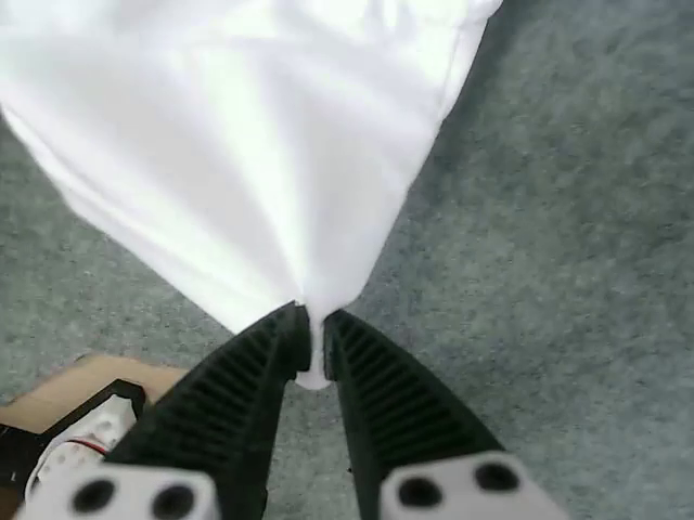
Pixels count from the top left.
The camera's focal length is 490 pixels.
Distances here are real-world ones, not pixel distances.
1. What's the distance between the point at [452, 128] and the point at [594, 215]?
Roughly 76 millimetres
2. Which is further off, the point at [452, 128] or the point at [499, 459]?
The point at [452, 128]
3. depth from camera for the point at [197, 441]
Roughly 86 millimetres
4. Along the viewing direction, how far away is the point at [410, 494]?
Roughly 74 millimetres
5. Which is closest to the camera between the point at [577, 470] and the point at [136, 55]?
The point at [136, 55]
